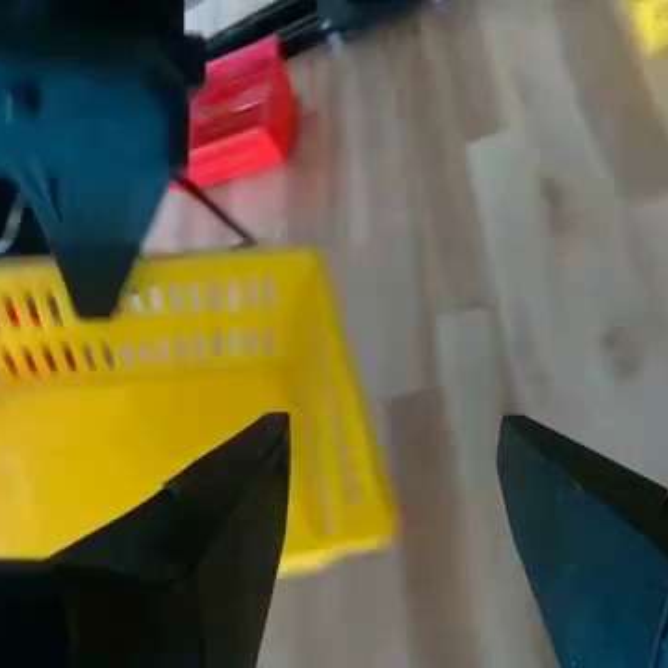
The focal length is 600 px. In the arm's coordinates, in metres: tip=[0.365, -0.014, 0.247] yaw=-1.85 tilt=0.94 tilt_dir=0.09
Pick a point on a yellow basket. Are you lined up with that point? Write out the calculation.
Yellow basket: pixel (6, 418)
Going straight down, the gripper lands at: (595, 589)
Offset right in the image ≈ -0.203 m
Offset up in the image ≈ 0.059 m
Image right, in the arm's axes = (cos(yaw), sin(yaw)) = (cos(-1.85), sin(-1.85)) = (-0.276, -0.961)
Image up, in the arm's axes = (-sin(yaw), cos(yaw)) = (0.961, -0.276)
Move = offset right × image right + offset up × image up = -0.203 × (-0.276, -0.961) + 0.059 × (0.961, -0.276) = (0.113, 0.179) m
New position = tip + move = (0.365, -0.014) + (0.113, 0.179) = (0.478, 0.165) m
Length of the move = √(0.113² + 0.179²) = 0.212 m
Lined up (within 0.02 m)? 0.212 ≥ 0.02, so no
